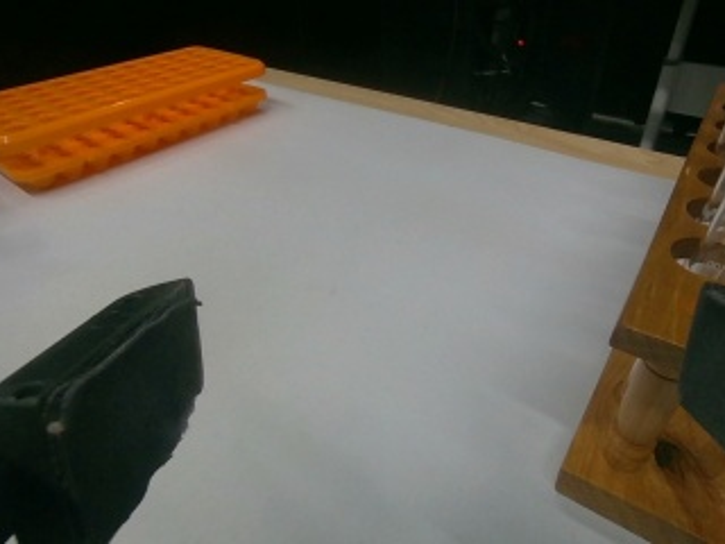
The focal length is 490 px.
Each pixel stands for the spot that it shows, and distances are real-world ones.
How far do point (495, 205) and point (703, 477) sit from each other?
0.216m

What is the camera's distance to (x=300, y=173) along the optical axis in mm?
395

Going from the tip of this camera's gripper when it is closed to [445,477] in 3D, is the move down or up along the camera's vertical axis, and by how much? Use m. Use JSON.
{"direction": "down", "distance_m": 0.070}

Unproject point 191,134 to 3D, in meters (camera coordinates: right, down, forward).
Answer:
(-0.159, -0.128, 0.466)

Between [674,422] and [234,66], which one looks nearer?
[674,422]

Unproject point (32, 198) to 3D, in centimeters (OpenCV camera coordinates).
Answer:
(-24.9, -5.6, 38.3)

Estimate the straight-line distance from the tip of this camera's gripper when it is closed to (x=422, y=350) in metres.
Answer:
0.129

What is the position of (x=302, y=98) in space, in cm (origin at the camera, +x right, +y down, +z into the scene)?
(-6.4, -18.7, 53.4)

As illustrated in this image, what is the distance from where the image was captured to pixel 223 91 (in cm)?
48.9

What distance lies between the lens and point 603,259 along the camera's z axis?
283mm

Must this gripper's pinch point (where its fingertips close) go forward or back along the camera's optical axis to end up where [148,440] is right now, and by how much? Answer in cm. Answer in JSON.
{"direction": "back", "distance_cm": 4.0}

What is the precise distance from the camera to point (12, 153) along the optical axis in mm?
363

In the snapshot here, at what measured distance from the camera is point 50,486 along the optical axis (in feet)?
0.189

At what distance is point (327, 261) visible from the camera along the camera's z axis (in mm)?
298

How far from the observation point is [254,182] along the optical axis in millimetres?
387

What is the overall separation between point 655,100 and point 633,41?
431mm

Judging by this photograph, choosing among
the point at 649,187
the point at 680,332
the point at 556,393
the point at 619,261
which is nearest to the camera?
the point at 680,332

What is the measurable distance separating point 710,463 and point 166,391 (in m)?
0.181

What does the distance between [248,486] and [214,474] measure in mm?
15

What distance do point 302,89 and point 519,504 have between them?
0.566 m

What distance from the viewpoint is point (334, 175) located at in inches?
15.35

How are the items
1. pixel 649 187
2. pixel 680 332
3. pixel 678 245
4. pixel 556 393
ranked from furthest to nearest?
1. pixel 649 187
2. pixel 556 393
3. pixel 678 245
4. pixel 680 332

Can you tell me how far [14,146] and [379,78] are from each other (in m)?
1.406

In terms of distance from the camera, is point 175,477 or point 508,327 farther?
point 508,327

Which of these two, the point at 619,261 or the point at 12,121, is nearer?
the point at 619,261

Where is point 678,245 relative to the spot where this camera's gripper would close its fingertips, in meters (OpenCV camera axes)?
(0.086, -0.017, 0.039)

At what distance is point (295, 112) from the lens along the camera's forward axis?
1.662ft
